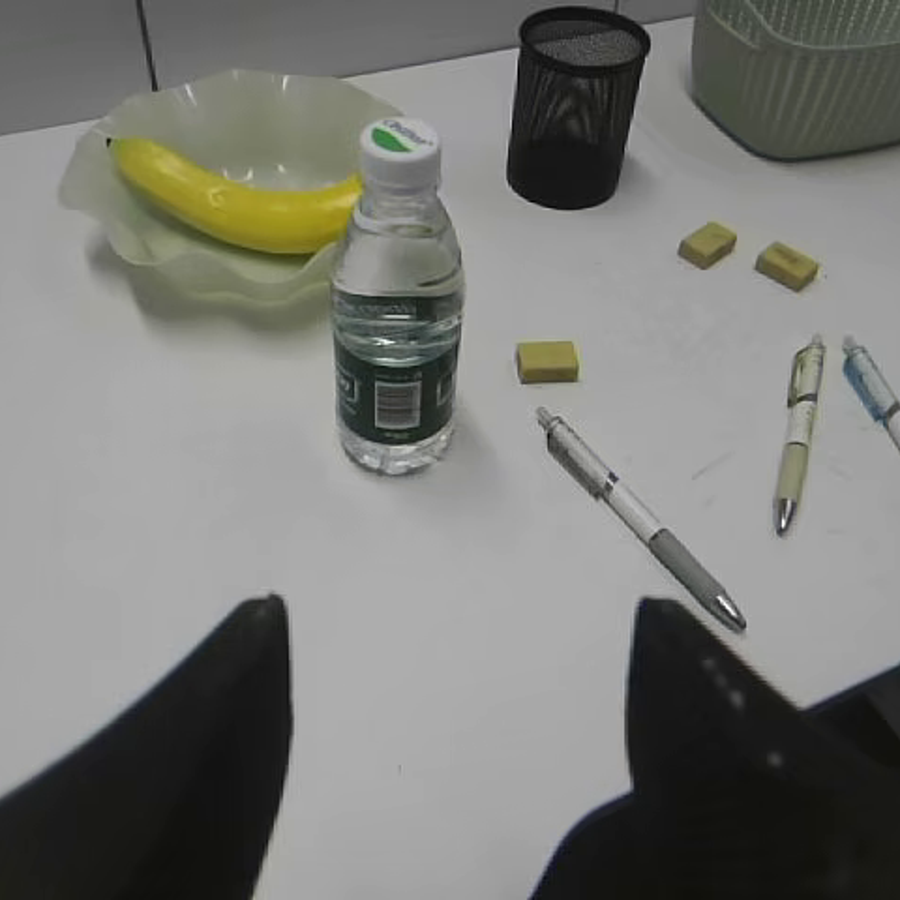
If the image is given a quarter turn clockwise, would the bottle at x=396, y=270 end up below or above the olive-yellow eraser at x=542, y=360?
above
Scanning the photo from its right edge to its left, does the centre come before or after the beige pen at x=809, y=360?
after
